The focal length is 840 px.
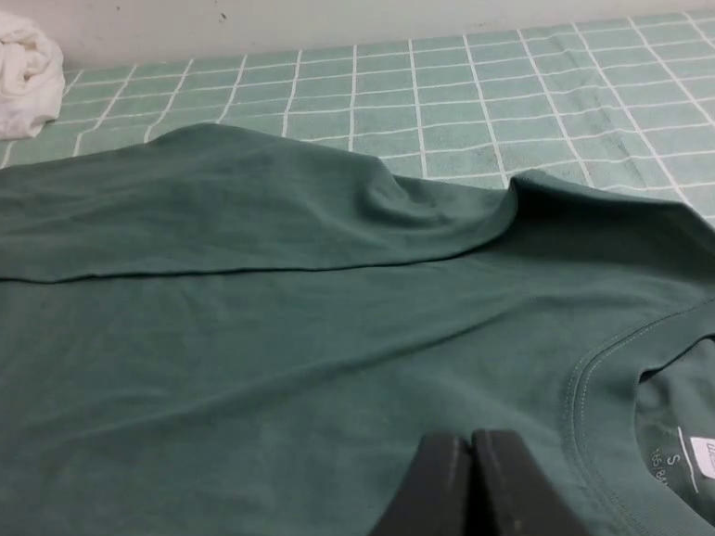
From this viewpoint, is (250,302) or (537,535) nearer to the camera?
(537,535)

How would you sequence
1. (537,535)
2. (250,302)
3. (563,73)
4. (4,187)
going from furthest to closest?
(563,73) > (4,187) > (250,302) > (537,535)

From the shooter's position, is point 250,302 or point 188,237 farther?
point 188,237

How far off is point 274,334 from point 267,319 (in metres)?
0.013

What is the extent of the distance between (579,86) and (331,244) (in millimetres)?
258

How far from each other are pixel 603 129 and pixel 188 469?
0.349 meters

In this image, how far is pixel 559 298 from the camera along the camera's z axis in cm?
39.0

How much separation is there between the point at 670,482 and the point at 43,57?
62.2 cm

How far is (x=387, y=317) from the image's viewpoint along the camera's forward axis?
399 millimetres

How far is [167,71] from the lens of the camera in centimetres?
74.1

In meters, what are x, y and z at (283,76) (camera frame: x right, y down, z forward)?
(-0.060, -0.156, 0.699)

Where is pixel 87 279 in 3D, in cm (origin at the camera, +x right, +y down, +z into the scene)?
(-14.1, 0.6, 46.1)

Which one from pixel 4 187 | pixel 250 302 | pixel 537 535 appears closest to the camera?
pixel 537 535

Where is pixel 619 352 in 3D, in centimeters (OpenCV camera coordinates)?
(11.2, 3.6, 35.0)

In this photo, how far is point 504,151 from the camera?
53.1cm

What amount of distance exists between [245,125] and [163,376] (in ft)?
0.912

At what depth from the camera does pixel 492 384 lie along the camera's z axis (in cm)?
34.8

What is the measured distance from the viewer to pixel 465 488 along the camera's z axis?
3.80 inches

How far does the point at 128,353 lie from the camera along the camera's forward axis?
40.2cm

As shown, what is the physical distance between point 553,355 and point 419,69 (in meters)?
0.376

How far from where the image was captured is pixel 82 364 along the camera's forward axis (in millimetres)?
399

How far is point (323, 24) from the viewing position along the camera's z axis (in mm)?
745

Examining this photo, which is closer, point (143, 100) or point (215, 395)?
point (215, 395)
